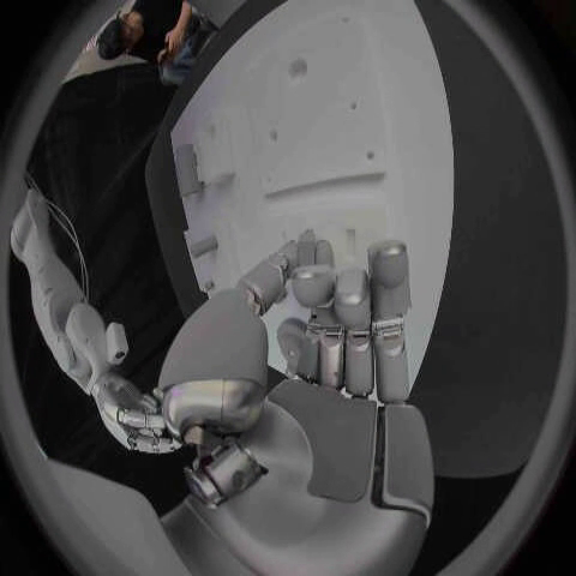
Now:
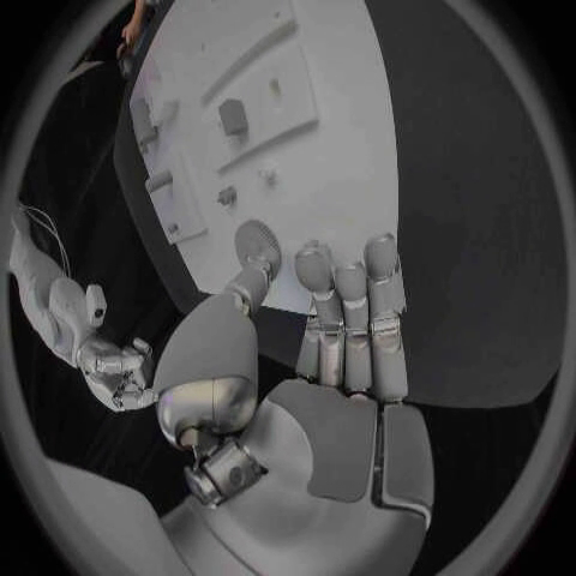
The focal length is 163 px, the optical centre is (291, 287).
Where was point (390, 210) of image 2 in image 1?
[418, 353]
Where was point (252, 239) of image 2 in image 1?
[298, 340]
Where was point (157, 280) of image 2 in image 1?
[169, 291]
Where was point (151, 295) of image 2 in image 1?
[161, 304]
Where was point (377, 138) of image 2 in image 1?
[424, 304]
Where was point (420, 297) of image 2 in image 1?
[425, 402]
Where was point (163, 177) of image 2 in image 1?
[208, 243]
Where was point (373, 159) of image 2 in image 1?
[416, 318]
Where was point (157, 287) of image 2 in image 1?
[168, 297]
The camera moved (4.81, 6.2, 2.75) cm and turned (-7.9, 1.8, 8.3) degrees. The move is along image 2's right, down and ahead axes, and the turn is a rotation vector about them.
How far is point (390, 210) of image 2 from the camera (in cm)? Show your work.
Same point in image 1: (418, 353)
Lens distortion: too large to triangulate
Depth by eye ≈ 10.5 cm
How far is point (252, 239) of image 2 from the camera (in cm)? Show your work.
Same point in image 1: (298, 340)
Lens distortion: too large to triangulate
Depth by eye ≈ 16.3 cm
